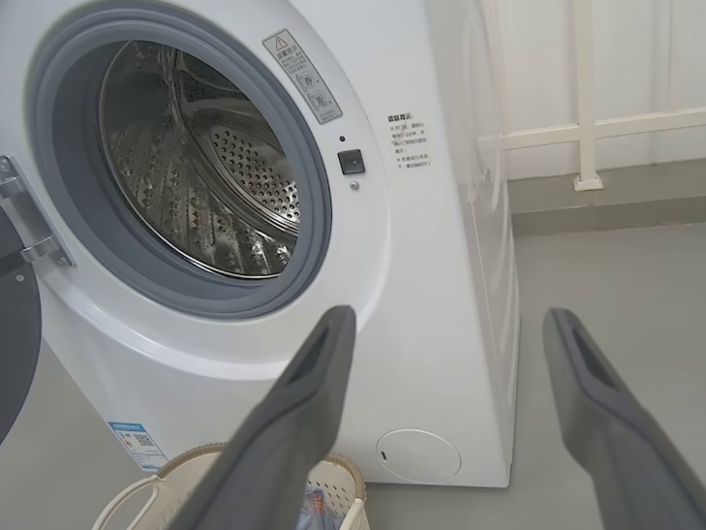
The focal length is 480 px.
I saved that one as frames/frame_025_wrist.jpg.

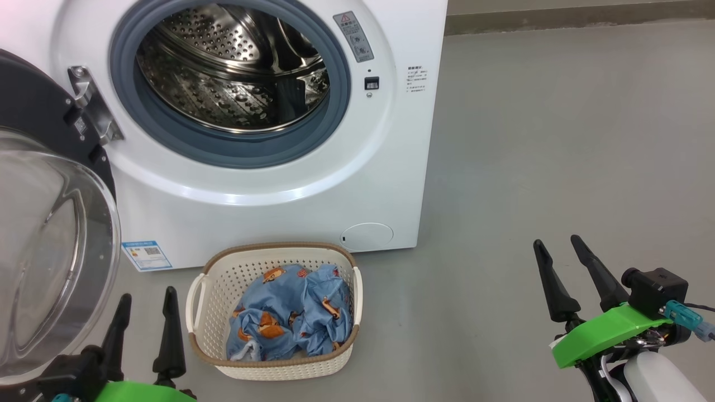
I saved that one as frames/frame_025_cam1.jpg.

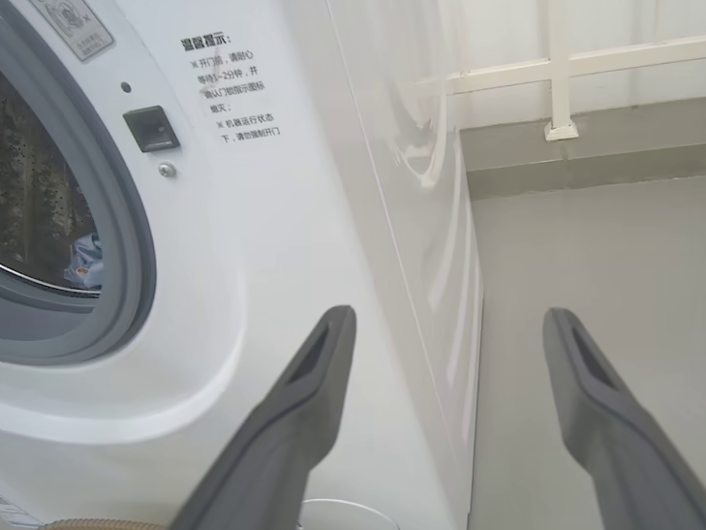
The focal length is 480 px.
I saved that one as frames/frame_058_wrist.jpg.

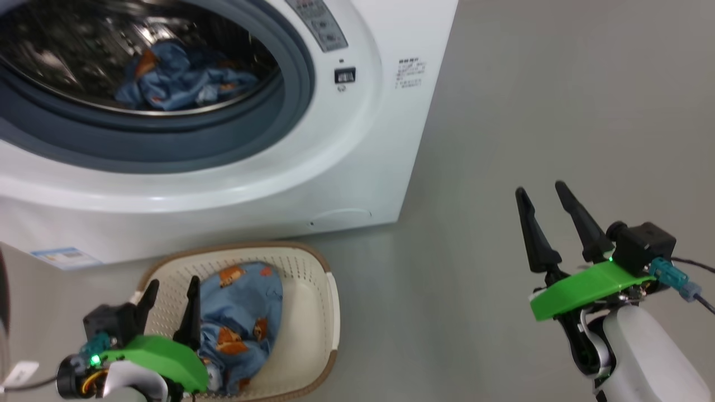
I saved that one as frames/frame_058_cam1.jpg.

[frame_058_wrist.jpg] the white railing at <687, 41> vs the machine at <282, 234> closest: The machine
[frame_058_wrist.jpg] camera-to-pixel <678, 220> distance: 755 millimetres
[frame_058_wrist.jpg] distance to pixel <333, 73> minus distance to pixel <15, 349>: -194 millimetres
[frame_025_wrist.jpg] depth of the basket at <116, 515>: 592 millimetres
